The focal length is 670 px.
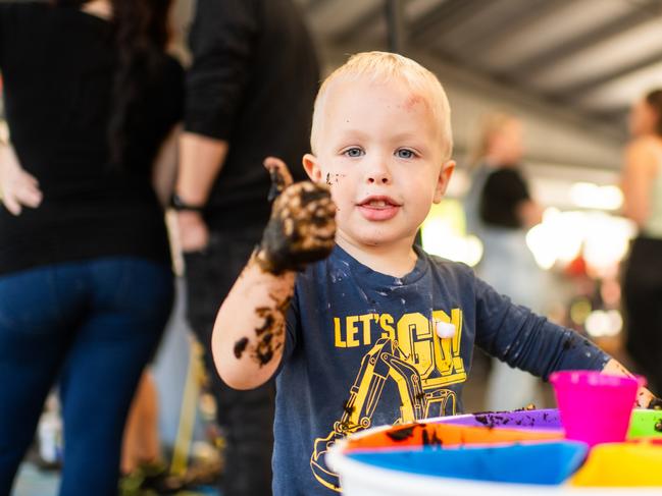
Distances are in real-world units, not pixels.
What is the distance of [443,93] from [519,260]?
189 cm

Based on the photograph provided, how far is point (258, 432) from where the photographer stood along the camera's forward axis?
1.22 metres

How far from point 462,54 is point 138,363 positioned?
675 centimetres

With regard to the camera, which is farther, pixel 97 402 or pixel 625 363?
pixel 625 363

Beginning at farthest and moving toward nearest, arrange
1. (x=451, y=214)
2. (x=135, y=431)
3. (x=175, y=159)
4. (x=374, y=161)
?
(x=451, y=214)
(x=135, y=431)
(x=175, y=159)
(x=374, y=161)

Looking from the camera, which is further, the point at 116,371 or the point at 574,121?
the point at 574,121

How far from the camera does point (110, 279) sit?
1.08 meters

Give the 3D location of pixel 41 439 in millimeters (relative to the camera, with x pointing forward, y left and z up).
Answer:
(2494, 1075, -712)

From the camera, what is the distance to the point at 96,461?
1100mm

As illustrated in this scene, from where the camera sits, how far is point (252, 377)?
579 mm

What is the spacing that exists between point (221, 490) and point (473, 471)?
3.12 feet

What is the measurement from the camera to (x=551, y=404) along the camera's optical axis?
3084 millimetres

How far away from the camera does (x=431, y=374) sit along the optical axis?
27.7 inches

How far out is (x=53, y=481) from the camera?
89.8 inches

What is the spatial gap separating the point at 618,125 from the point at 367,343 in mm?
8774

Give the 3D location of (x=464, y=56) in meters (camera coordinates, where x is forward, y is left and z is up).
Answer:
(7.29, -1.45, 2.08)

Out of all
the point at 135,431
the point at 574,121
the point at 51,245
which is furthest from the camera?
the point at 574,121

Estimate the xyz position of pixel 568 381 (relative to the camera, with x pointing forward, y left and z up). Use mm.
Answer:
(552, -195, -110)

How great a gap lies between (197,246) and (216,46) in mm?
350

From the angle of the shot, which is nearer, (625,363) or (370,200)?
(370,200)

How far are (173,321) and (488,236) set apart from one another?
132 cm

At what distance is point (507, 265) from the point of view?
2559mm

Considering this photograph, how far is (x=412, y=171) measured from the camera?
71 centimetres
